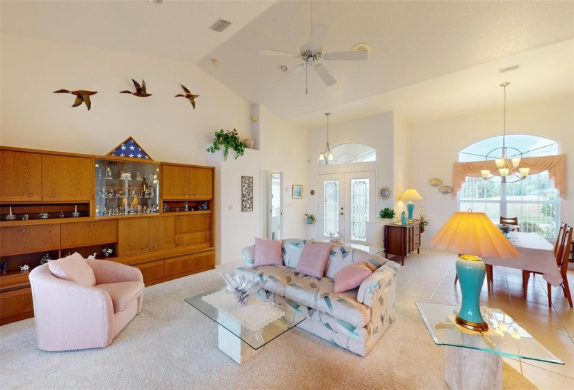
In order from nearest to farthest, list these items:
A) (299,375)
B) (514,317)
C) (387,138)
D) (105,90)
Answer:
(299,375) → (514,317) → (105,90) → (387,138)

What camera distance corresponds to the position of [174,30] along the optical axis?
3703mm

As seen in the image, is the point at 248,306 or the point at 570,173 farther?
the point at 570,173

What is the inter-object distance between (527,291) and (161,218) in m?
5.86

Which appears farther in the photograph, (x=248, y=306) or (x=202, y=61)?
(x=202, y=61)

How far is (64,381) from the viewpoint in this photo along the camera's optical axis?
1942 millimetres

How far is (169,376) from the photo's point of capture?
2.02m

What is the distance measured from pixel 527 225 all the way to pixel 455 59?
418 centimetres

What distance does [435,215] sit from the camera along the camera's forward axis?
6.42 meters

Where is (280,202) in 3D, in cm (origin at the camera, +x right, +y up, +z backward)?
(-19, -20, -663)

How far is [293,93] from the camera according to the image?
209 inches

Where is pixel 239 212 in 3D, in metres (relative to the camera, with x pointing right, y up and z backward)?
(-1.06, -0.40, -5.54)

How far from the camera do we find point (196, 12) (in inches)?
131

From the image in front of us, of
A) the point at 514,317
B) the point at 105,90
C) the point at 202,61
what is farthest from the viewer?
the point at 202,61

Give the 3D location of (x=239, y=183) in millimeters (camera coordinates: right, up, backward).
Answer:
(-1048, 254, -5484)

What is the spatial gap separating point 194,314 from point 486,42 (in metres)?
5.24

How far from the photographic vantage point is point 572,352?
7.51ft

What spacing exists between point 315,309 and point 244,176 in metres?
3.66

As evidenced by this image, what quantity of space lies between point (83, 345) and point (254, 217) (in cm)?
383

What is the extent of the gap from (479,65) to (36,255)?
273 inches

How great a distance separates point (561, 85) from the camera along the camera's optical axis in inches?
176

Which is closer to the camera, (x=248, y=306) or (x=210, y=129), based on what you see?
(x=248, y=306)

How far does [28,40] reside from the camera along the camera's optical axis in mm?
3342
